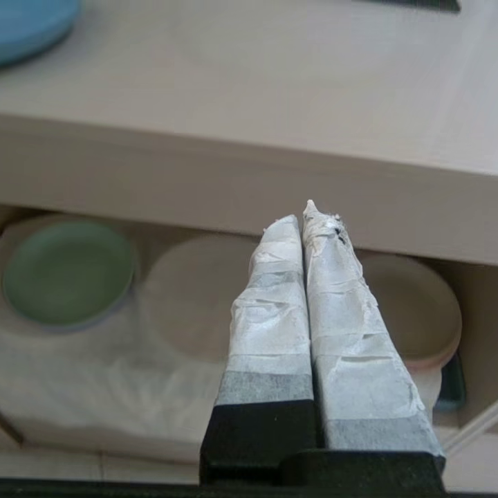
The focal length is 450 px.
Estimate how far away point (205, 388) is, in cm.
66.4
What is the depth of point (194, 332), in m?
0.68
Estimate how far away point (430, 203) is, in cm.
32.9
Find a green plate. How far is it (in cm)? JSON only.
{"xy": [66, 274], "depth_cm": 72.2}
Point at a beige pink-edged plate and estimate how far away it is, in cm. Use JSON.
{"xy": [422, 311], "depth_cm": 73.0}
